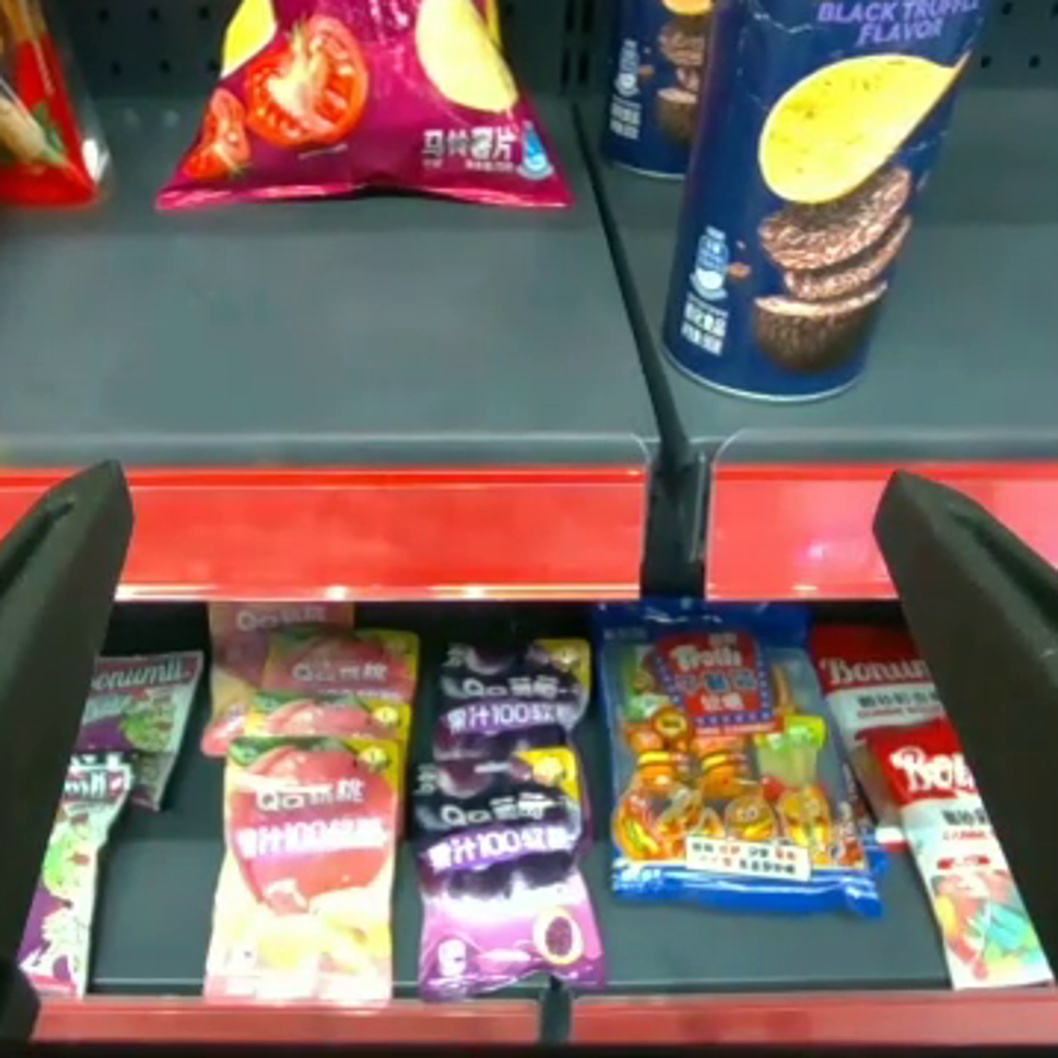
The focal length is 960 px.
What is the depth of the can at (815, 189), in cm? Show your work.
Actual size ≈ 5.9 cm
Opposite edges: (690, 169), (911, 205)
Apparent size = √((911 - 690)² + (205 - 169)²) = 224 px
Distance from the camera = focal length × actual size / apparent size = 960 × 5.9 / 224 = 25.3 cm
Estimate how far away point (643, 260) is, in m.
0.36
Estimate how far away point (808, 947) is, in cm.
58.8
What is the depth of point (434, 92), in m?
0.37
